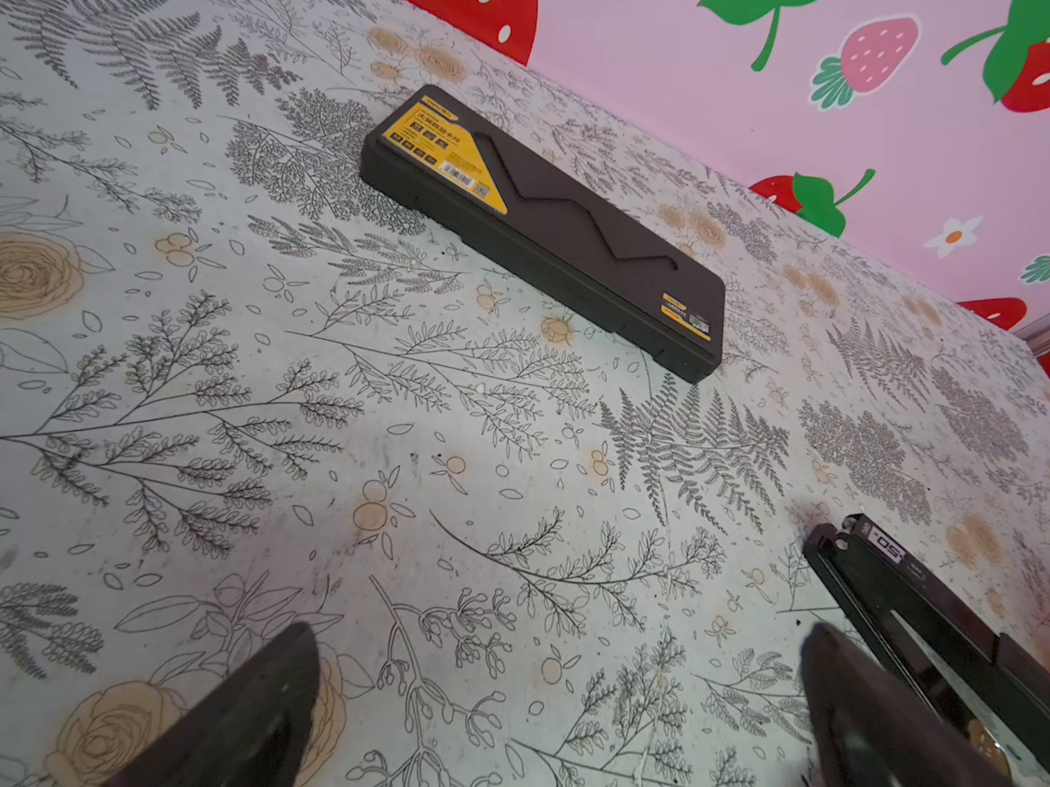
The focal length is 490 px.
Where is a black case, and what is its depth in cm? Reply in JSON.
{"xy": [562, 238], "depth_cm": 30.8}
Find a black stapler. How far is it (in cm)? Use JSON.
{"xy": [882, 585], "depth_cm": 27.8}
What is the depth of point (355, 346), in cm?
23.6
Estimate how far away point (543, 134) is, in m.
0.411
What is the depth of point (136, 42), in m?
0.268
